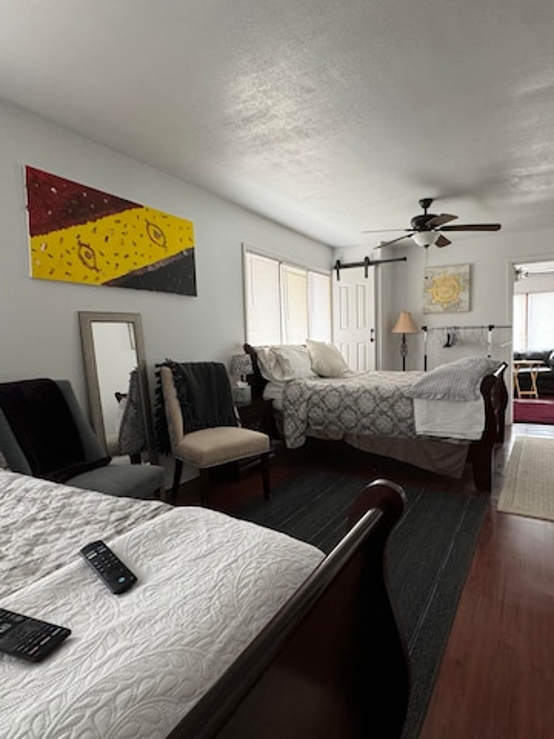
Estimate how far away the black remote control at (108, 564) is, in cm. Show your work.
Opposite edges: (88, 544), (129, 591)
True span across the line of sight ≈ 11.9 cm
Apparent span = √((129 − 88)² + (591 − 544)²) = 62 px
Focal length ≈ 420 px
Distance from the camera = focal length × true span / apparent span = 420 × 11.9 / 62 = 80.6 cm
